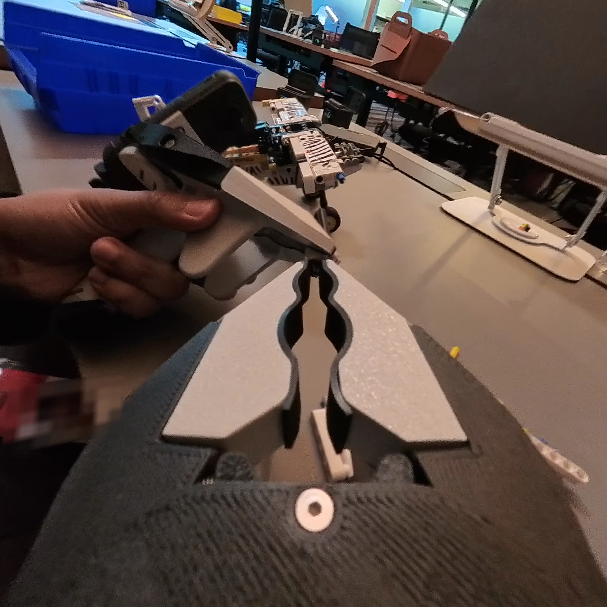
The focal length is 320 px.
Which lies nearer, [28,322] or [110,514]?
[110,514]

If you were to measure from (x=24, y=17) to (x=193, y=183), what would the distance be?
552 millimetres

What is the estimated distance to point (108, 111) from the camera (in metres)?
0.41

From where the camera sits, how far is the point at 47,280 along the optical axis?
18.4 centimetres

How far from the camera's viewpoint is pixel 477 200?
58.6cm

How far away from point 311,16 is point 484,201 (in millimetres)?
2695

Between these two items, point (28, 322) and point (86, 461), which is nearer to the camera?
point (86, 461)

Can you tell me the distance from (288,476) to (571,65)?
548mm

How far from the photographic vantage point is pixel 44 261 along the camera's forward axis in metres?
0.18

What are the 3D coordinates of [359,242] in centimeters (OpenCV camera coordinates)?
(6.8, -7.3, 37.0)

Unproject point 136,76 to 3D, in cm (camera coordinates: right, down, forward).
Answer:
(-21.0, -29.0, 40.2)

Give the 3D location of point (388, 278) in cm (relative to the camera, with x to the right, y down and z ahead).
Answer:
(9.0, -2.7, 32.5)

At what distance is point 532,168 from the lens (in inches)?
115.79

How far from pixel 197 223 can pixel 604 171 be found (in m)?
0.44

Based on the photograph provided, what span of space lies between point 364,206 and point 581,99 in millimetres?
283

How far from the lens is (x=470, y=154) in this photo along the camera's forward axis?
1905mm

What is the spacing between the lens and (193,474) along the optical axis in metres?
0.06

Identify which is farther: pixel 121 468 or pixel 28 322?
pixel 28 322

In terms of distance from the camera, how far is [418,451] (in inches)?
2.47

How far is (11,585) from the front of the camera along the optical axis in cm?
15.2

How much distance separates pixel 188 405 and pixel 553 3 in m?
0.62
